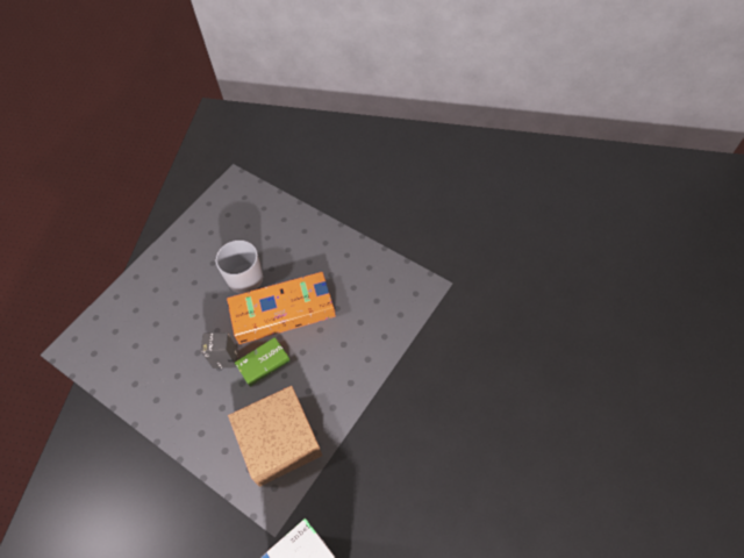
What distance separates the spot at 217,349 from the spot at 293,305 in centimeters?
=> 12.6
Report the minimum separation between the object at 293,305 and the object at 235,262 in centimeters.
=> 1.4
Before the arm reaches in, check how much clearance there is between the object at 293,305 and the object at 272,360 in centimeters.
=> 1.3
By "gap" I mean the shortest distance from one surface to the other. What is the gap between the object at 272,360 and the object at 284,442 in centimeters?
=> 4.4
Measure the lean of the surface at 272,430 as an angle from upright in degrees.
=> 90
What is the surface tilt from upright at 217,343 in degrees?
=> 89
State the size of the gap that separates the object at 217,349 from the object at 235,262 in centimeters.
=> 9.0
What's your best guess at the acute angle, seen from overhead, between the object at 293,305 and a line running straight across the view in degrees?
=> 17
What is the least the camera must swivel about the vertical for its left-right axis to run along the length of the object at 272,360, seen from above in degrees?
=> 35
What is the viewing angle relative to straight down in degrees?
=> 30
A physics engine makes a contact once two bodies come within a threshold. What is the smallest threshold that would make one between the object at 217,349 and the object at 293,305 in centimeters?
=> 1.0
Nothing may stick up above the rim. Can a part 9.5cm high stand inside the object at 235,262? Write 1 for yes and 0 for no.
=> 0
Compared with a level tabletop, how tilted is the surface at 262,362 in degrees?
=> 0
